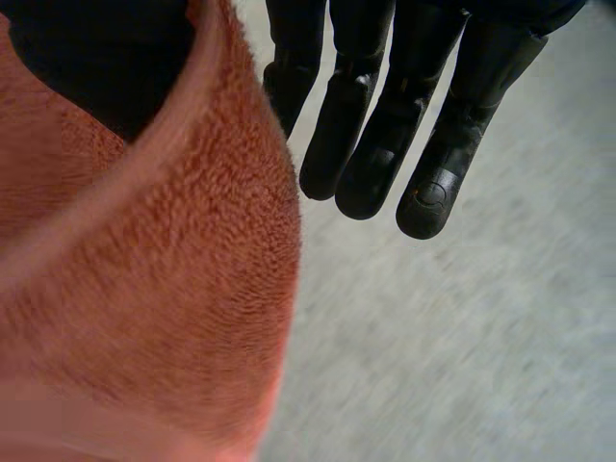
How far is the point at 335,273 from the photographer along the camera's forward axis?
0.572 m

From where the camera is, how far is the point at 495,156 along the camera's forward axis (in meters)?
0.628

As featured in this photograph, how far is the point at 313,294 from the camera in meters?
0.563

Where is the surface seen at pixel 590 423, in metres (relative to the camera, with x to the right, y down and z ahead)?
(0.406, 0.277, 0.534)

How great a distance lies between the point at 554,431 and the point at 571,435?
0.075 ft

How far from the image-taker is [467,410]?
1.746 feet

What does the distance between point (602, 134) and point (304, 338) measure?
0.608 metres

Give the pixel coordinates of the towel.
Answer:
[165, 288]

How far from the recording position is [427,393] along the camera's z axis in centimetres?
53.5

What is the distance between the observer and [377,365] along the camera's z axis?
539mm

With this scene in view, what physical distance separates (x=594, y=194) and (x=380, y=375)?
1.508 feet

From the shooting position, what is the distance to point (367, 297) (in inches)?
22.17

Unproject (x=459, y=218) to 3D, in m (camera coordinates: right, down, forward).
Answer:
(0.247, -0.014, 0.603)

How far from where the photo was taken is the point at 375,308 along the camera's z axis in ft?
1.834

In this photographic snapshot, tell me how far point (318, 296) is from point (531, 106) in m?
0.495
